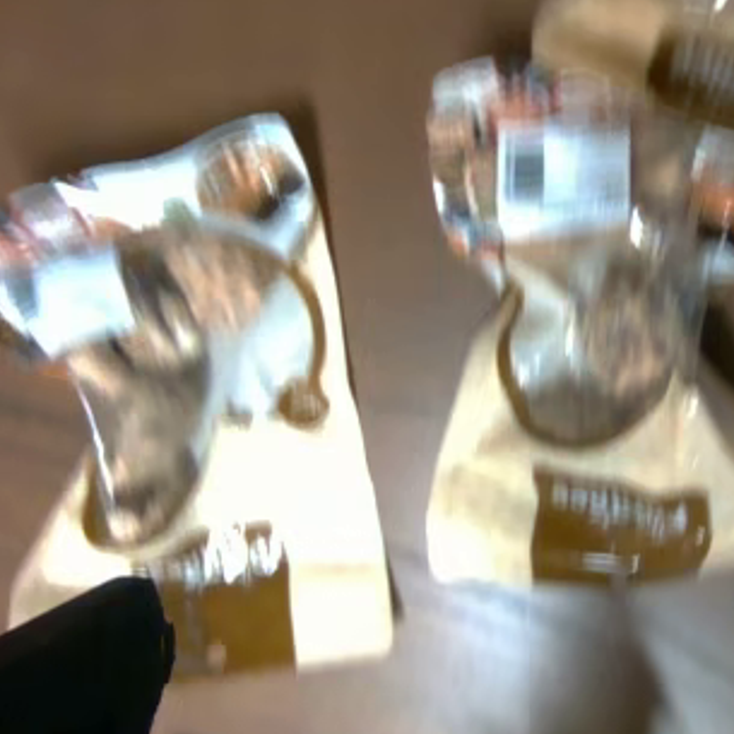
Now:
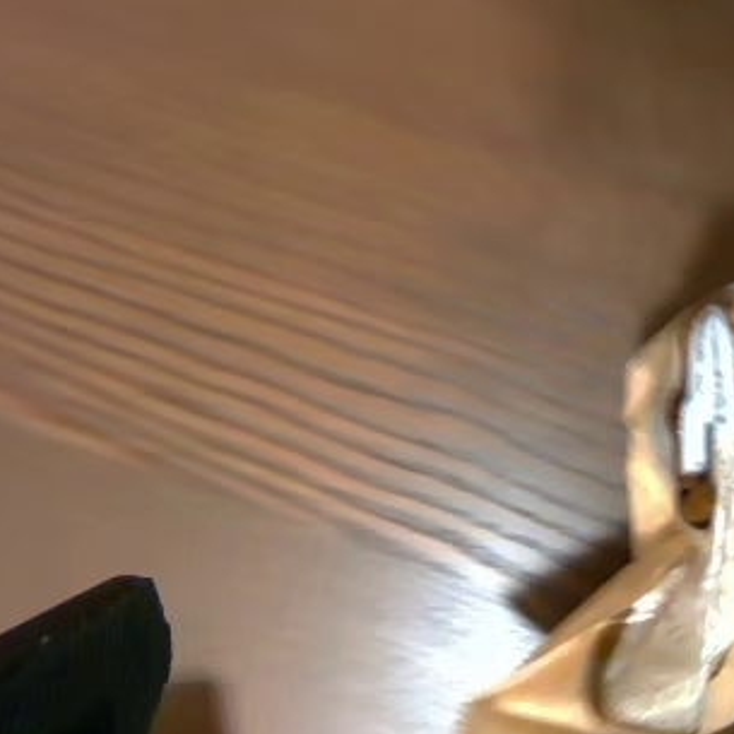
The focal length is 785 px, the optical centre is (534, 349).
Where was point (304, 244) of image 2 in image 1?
out of view
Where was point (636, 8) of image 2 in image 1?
out of view
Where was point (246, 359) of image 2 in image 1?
out of view
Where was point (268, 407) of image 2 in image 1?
out of view
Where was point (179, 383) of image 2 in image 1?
out of view
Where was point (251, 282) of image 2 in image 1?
out of view
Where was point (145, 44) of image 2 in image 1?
out of view
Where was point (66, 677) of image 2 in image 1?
on the gripper
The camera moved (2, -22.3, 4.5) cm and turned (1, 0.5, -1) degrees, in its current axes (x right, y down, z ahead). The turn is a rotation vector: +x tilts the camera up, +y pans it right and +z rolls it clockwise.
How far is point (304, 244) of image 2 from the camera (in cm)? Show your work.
In image 1: out of view, so can't triangulate
Depth ≈ 26.2 cm
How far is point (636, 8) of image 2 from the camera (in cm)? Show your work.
In image 1: out of view, so can't triangulate
Depth ≈ 24.1 cm
